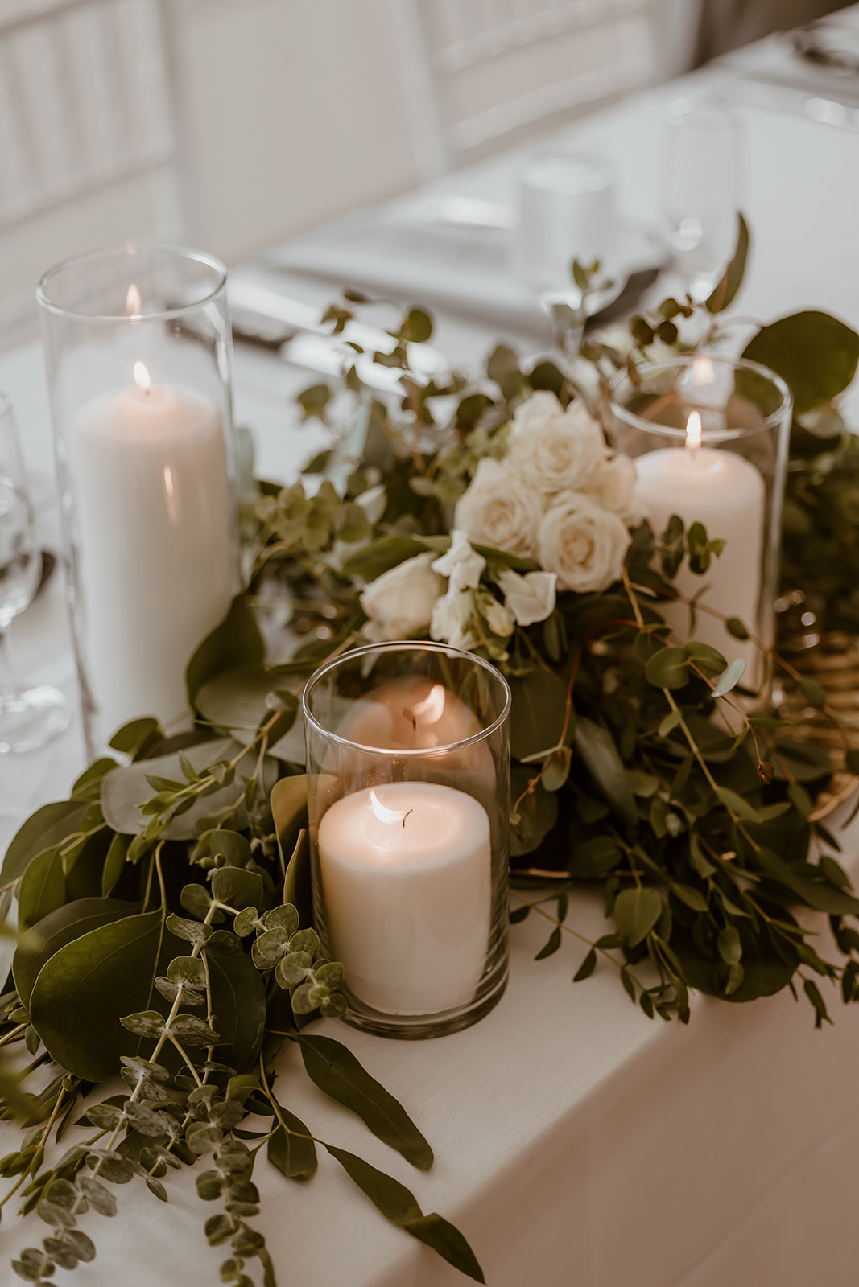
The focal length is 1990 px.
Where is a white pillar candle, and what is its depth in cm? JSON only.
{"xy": [150, 540], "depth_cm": 94.7}
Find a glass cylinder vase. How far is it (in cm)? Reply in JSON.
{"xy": [142, 470], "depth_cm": 93.2}
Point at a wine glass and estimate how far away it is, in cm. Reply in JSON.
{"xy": [702, 188], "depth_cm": 131.4}
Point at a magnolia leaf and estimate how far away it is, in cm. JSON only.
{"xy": [99, 993], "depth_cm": 79.4}
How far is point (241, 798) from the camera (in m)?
0.858
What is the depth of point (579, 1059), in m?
0.829
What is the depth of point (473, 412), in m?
1.028
